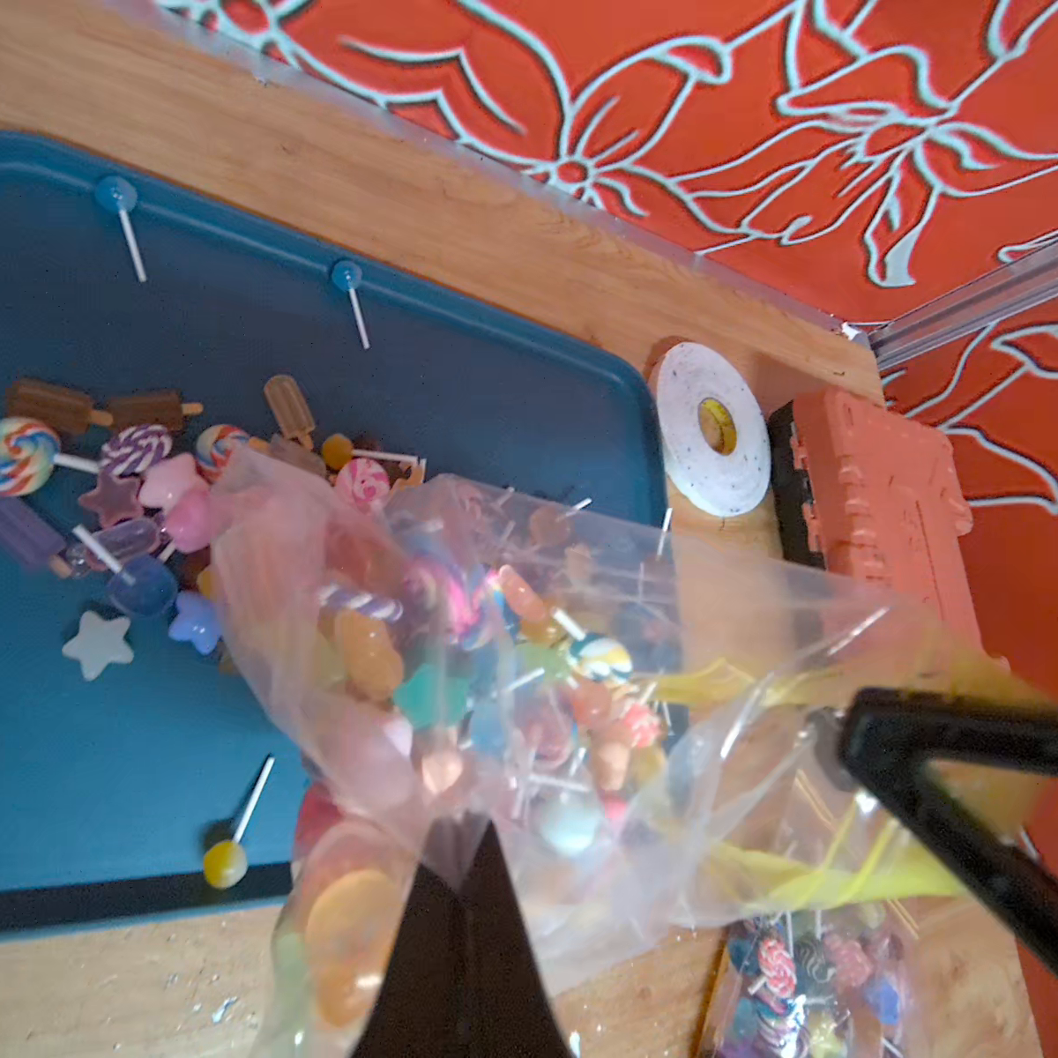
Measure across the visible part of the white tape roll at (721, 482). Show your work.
Physical size: about 12.2 cm
Edge pixels: (700, 345), (727, 515)
Size in pixels = sqrt((727 - 700)^2 + (515 - 345)^2) = 172 px
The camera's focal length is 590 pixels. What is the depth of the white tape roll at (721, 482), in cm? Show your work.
Depth = focal length * physical size / size in pixels = 590 * 12.2 / 172 = 41.8 cm
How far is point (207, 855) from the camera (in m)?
0.213
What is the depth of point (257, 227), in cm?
28.1
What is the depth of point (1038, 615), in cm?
55.1
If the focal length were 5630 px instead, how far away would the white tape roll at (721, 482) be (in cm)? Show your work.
Depth = focal length * physical size / size in pixels = 5630 * 12.2 / 172 = 399.3 cm
